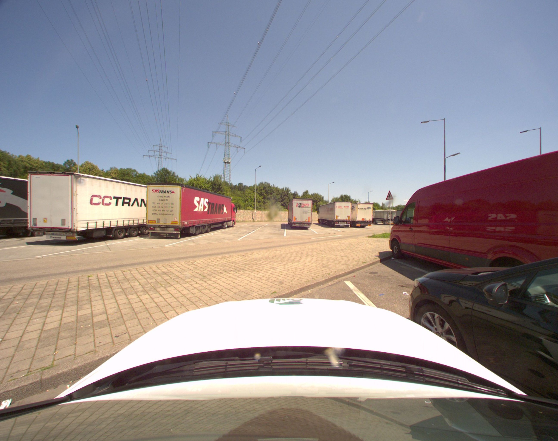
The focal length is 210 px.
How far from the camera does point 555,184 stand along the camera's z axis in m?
3.07

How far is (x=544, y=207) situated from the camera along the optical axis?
3184mm

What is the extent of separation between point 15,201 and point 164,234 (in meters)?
9.41

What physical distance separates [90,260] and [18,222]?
471 inches

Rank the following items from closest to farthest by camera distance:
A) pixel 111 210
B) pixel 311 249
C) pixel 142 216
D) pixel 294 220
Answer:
pixel 311 249
pixel 111 210
pixel 142 216
pixel 294 220

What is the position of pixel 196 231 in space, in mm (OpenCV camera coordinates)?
(-7437, 1014, 17957)

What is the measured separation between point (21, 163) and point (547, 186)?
130792mm

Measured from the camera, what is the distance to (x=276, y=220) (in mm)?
53382

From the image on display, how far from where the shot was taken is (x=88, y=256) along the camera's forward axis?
29.0 ft

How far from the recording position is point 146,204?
56.1 feet

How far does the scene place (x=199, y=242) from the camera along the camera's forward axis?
14199mm

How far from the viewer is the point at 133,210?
51.9ft

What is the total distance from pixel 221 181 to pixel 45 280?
4325 cm

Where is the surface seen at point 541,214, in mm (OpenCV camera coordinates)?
(3978, -67, 3218)

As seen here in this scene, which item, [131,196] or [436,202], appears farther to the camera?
[131,196]

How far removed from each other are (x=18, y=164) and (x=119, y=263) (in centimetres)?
11004

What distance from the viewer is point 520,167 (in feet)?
11.8

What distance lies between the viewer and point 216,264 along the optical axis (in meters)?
6.44

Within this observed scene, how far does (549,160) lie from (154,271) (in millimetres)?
8121

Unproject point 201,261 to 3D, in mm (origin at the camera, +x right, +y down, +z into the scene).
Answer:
(-2615, 1361, 6736)

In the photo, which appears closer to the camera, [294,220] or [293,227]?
[294,220]

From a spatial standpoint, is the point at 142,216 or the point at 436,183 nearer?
the point at 436,183

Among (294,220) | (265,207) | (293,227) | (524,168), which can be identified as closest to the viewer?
(524,168)
